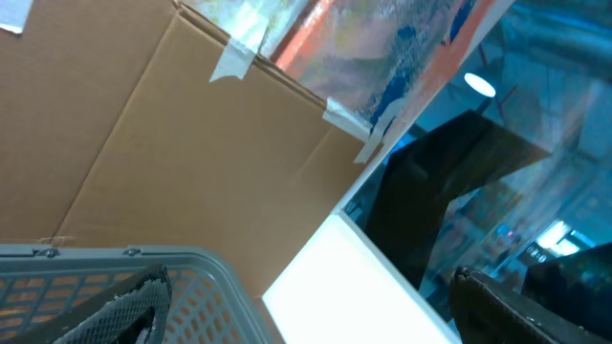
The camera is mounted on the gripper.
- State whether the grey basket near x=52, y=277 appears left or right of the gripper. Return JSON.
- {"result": "left"}
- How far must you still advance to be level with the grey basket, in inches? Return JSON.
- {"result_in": 8.4}
